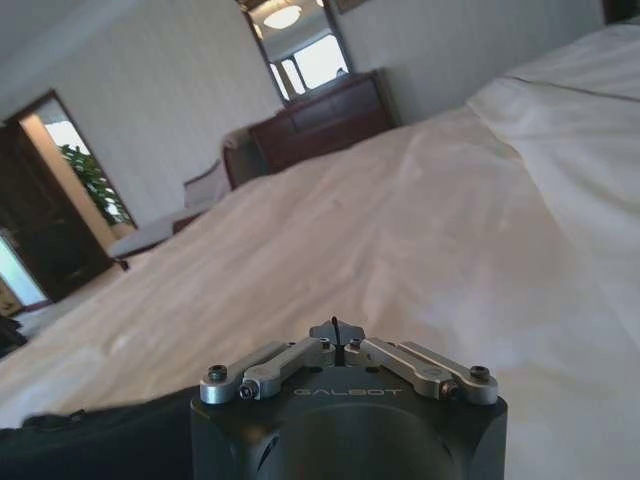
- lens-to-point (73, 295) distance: 438.4 centimeters
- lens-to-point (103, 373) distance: 59.1 centimeters
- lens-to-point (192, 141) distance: 399.8 centimeters
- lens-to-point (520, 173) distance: 66.4 centimeters
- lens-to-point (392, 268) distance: 52.9 centimeters
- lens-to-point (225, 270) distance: 80.0 centimeters
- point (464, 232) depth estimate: 53.6 centimeters
